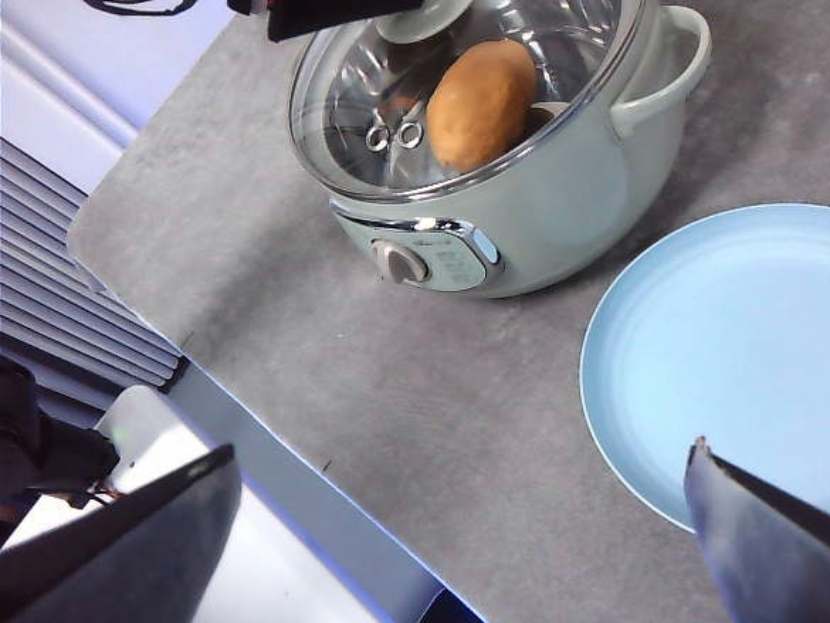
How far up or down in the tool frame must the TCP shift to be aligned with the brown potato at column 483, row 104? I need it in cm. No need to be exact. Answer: Up by 6 centimeters.
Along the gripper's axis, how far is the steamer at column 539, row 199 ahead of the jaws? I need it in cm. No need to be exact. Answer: About 24 centimeters.
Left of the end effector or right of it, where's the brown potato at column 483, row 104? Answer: Right.
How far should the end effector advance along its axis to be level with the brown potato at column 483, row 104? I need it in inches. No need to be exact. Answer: About 13 inches.
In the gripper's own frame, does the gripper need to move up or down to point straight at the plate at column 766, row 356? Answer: Down.
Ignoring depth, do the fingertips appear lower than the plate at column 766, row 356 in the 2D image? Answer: Yes.
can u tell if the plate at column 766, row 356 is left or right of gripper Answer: Right.
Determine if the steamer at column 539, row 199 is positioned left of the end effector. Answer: No.
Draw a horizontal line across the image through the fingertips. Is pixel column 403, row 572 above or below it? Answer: Below.
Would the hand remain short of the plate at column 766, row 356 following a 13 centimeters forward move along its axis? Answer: Yes.
